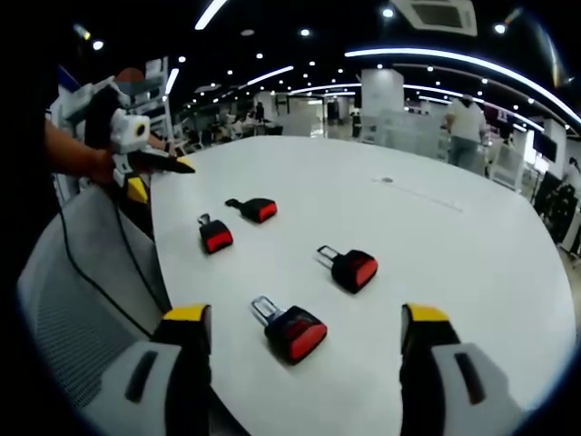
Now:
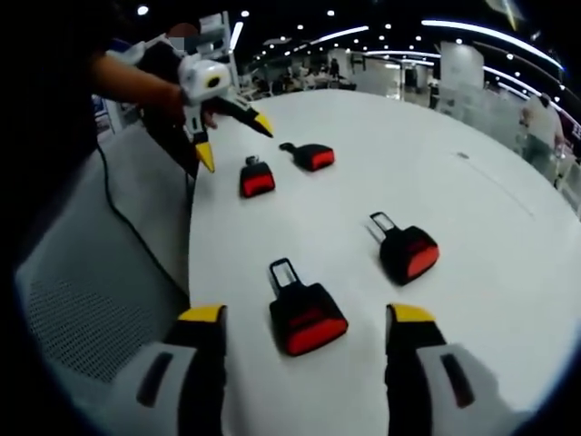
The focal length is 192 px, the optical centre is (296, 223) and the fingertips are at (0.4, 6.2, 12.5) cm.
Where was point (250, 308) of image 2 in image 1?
[247, 338]
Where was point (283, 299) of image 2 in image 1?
[273, 322]
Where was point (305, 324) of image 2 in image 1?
[297, 334]
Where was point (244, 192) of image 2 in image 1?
[208, 249]
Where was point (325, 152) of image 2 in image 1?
[268, 204]
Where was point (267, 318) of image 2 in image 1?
[264, 341]
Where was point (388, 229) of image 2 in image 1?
[334, 257]
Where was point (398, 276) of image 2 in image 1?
[350, 287]
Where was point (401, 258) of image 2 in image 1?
[349, 274]
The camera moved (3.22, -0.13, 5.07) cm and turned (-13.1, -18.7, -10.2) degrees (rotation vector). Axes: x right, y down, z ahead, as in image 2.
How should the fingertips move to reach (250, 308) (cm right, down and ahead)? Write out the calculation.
Match in image 1: (247, 338)
Lens distortion: too large to triangulate
Estimated depth ≈ 15.6 cm
Right of the camera ≈ -4.2 cm
Down from the camera ≈ 7.6 cm
Offset = (right, down, depth) - fingertips = (-4.2, 7.6, 15.6) - (0.4, 6.2, 12.5) = (-4.6, 1.4, 3.1) cm
Is that point where the fingertips would close? no
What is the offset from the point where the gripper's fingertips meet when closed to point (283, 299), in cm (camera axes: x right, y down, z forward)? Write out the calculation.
Match in image 1: (273, 322)
Lens distortion: too large to triangulate
Estimated depth ≈ 13.6 cm
Right of the camera ≈ -1.0 cm
Down from the camera ≈ 5.7 cm
Offset = (right, down, depth) - fingertips = (-1.0, 5.7, 13.6) - (0.4, 6.2, 12.5) = (-1.4, -0.5, 1.1) cm
Is that point where the fingertips would close? maybe
